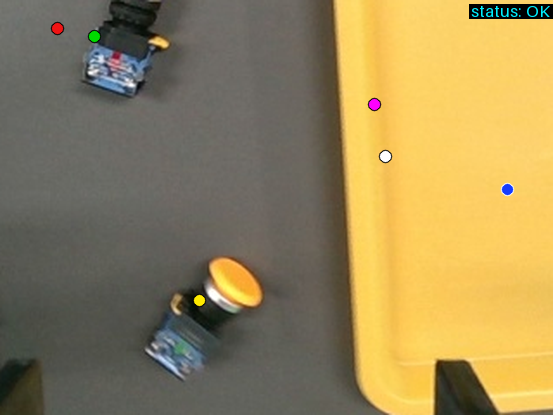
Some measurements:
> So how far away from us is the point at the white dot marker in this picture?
17.1 in or so.
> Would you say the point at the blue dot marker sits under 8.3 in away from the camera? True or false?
false
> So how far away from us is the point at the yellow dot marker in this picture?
Maybe 17.3 in.
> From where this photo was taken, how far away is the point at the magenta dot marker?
Somewhere near 16.4 in.
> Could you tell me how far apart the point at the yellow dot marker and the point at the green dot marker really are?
About 7.1 in.
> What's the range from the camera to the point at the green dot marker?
I'd say 16.3 in.
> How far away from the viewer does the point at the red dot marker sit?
Maybe 16.3 in.
